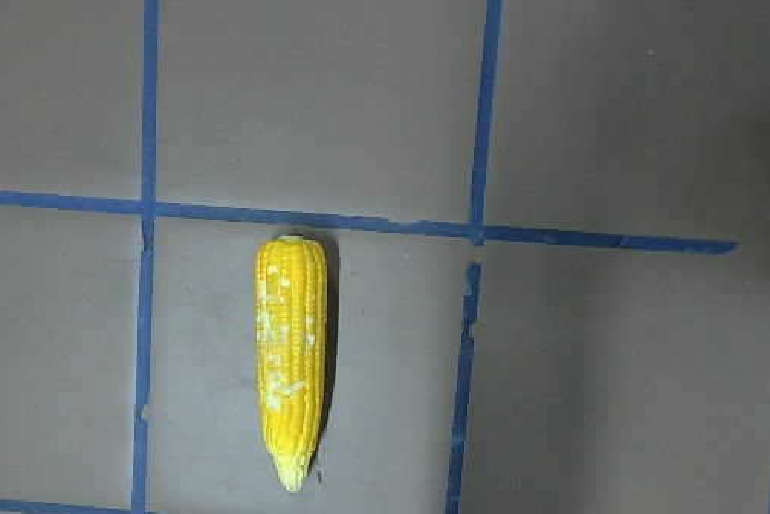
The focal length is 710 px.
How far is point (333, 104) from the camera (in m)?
0.504
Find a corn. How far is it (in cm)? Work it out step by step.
Location: (291, 266)
Opposite edges: (291, 236), (291, 491)
Apparent span = 491 − 236 = 255 px
Real span ≈ 18.4 cm
Depth = focal length × real span / apparent span = 710 × 18.4 / 255 = 51.2 cm
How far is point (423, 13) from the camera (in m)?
0.491
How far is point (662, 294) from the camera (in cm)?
51.3
